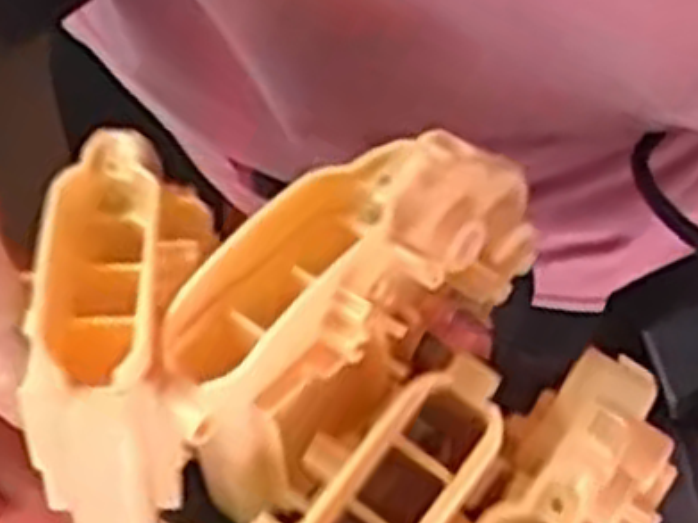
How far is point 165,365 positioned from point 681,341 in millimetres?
142

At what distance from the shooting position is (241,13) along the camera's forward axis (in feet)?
1.174

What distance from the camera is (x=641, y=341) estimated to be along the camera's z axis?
1.085 feet

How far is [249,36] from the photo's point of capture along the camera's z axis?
36.3 cm

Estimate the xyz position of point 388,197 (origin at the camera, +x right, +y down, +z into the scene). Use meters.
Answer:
(0.008, -0.013, 0.268)

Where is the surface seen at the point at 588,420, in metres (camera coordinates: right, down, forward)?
(0.051, 0.034, 0.274)

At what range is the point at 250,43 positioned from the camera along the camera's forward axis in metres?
0.365

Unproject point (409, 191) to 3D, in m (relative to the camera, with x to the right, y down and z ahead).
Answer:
(0.012, -0.014, 0.268)

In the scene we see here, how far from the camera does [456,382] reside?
274 mm

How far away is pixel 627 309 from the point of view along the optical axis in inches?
13.35

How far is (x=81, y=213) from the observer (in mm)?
282

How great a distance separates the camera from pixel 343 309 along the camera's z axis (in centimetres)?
25.5

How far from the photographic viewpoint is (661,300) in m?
0.336
